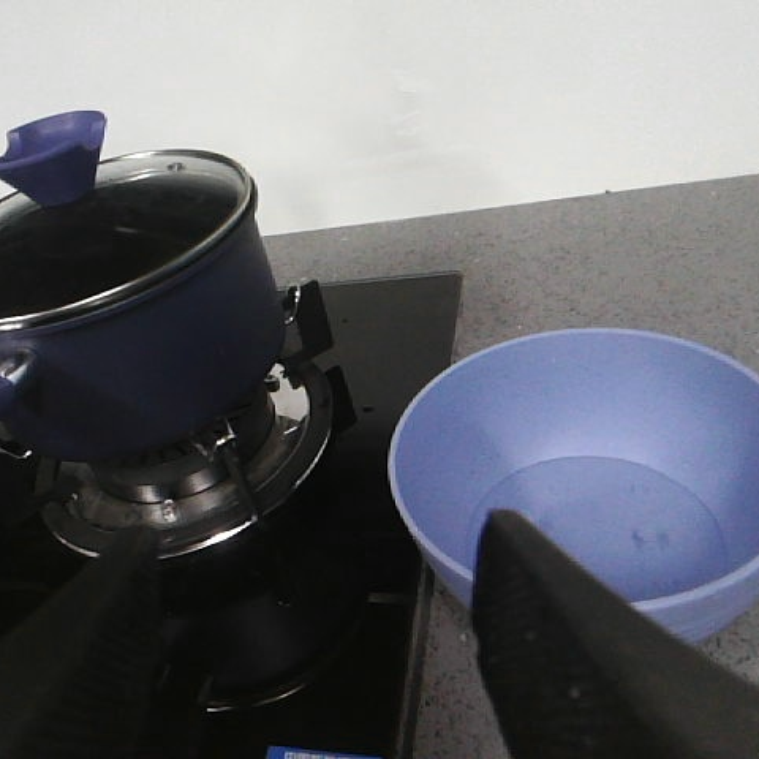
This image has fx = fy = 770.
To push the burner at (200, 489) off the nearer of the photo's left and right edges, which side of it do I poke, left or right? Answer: right
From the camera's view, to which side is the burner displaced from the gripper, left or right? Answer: left
